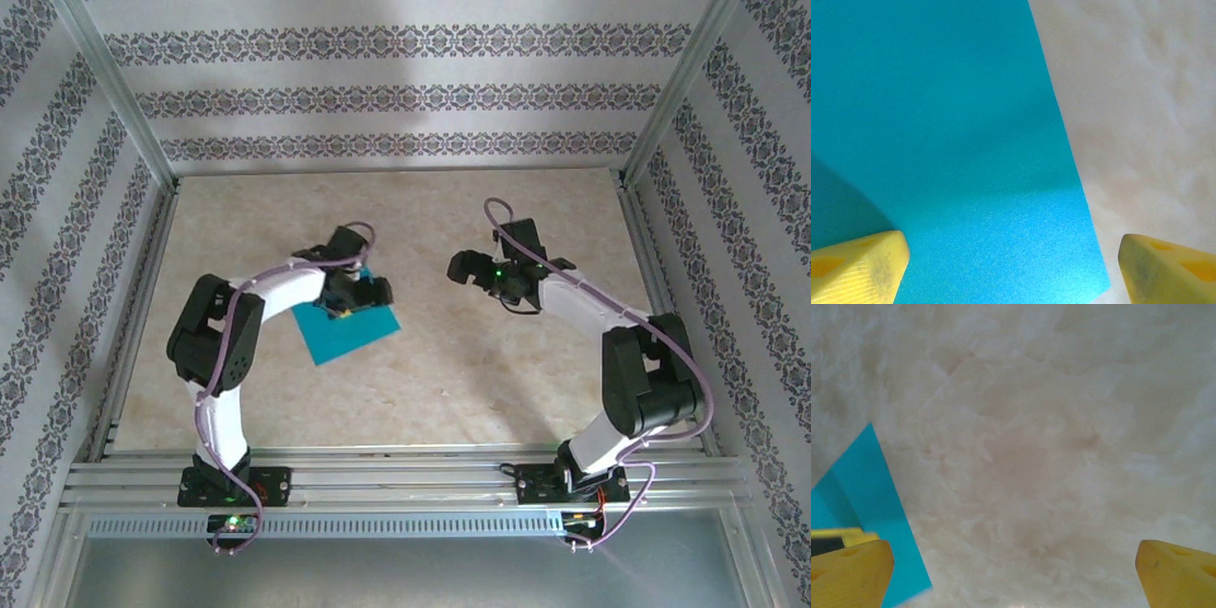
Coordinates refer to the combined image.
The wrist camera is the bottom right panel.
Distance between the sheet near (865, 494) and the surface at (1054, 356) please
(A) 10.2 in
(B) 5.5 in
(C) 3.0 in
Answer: A
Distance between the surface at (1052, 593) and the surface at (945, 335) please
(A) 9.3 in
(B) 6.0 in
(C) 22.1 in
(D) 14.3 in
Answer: A
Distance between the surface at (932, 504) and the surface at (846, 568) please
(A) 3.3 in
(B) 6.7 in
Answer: B
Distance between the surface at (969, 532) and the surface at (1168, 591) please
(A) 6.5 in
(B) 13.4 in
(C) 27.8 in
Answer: A
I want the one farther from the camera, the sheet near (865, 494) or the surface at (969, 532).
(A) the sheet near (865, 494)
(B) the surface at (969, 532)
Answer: A
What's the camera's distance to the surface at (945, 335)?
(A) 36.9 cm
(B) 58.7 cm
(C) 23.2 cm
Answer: C
